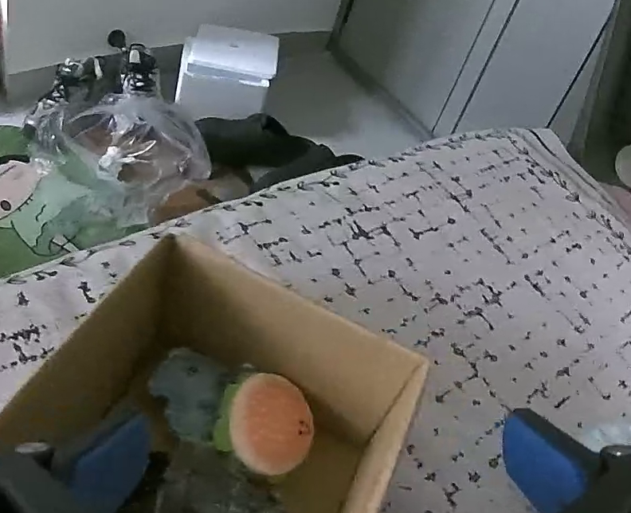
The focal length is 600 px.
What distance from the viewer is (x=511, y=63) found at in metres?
1.197

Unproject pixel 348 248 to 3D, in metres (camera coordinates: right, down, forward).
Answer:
(0.025, -0.006, 0.448)

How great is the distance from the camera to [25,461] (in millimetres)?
86

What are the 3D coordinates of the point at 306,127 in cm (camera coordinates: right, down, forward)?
(-2.2, -30.1, 135.8)

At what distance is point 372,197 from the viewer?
19.27 inches

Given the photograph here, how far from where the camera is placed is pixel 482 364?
1.338 feet

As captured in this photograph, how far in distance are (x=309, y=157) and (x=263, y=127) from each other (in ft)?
0.374

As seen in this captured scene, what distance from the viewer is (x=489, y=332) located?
42.9 cm

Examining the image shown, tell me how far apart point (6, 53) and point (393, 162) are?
982 mm

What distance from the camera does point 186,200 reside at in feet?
3.462

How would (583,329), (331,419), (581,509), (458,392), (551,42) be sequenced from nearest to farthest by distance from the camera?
(581,509)
(331,419)
(458,392)
(583,329)
(551,42)

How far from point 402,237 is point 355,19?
4.072ft

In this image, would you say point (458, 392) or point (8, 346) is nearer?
point (8, 346)

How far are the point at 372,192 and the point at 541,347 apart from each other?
0.617 ft

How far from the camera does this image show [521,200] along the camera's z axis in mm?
541

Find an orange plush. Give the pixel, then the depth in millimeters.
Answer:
(268, 421), 295 millimeters

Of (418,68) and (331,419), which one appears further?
(418,68)

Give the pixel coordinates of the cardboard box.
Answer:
[382,436]

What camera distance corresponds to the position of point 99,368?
28.1 cm
